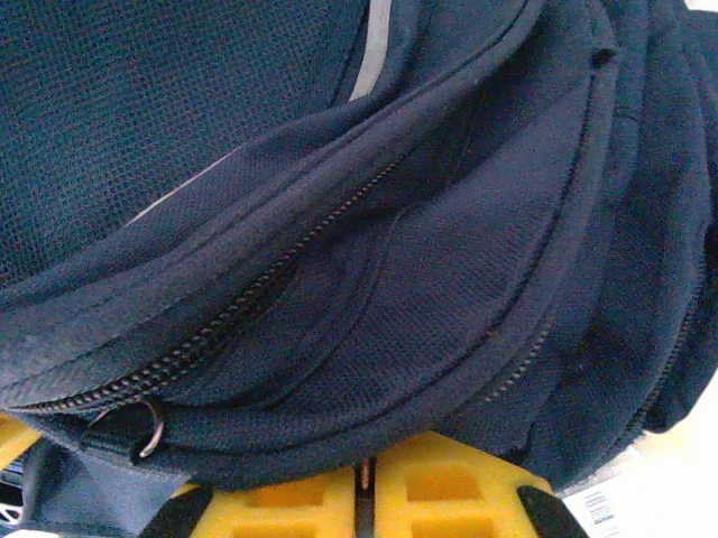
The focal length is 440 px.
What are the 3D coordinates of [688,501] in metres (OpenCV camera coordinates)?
(0.143, 0.099, 0.190)

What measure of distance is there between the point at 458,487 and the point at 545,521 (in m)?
0.017

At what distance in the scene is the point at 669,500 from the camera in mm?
190

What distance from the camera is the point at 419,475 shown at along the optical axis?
70 millimetres

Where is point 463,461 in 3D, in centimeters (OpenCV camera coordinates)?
(1.7, 3.0, 7.1)

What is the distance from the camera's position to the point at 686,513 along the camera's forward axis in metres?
0.190

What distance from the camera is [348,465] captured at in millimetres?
69

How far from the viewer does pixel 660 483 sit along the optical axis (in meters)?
0.191

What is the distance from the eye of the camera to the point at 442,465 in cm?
7.1

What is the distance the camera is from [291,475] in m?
0.070

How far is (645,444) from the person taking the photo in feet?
0.628

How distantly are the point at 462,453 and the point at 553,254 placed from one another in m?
0.044
